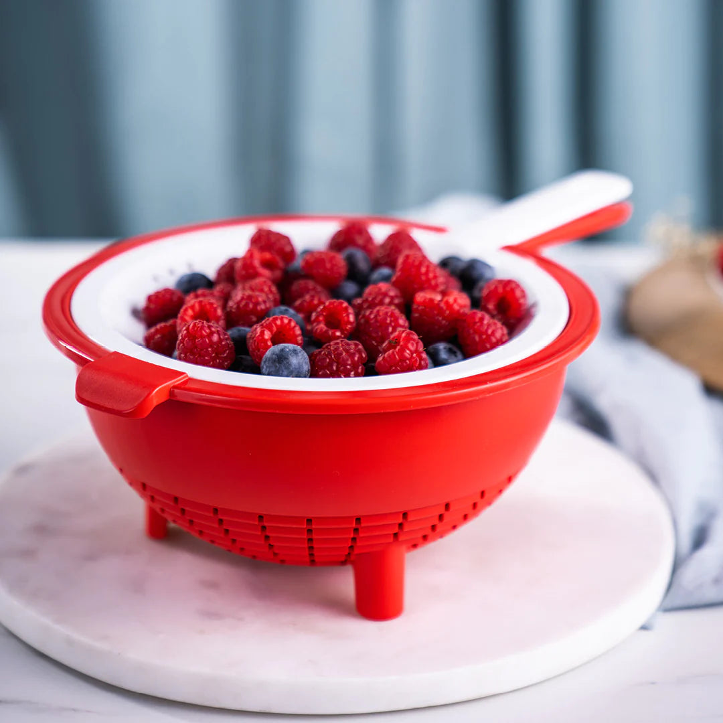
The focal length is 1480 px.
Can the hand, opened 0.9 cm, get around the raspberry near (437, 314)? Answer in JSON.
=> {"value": false}
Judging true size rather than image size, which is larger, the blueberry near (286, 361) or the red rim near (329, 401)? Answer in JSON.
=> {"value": "red rim"}
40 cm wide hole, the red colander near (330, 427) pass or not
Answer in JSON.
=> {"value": true}
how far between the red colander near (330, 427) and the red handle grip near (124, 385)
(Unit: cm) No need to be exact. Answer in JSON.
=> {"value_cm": 7}
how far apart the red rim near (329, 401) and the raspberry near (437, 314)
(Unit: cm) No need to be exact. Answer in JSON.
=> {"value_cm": 9}
